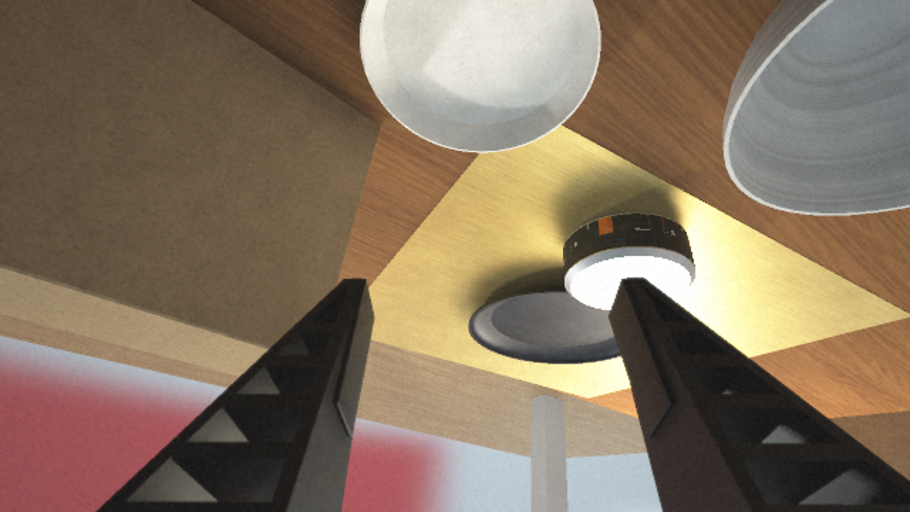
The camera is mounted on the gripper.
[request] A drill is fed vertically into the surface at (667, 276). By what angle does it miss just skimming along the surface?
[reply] 90 deg
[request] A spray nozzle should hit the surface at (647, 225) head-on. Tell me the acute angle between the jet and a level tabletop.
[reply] 0 deg
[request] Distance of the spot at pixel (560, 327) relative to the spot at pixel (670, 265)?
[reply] 185 mm
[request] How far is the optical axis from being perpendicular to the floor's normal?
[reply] 32 deg
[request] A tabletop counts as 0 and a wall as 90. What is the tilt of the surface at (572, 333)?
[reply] 0 deg
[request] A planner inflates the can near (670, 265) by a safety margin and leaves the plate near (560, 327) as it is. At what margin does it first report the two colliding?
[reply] 8 mm
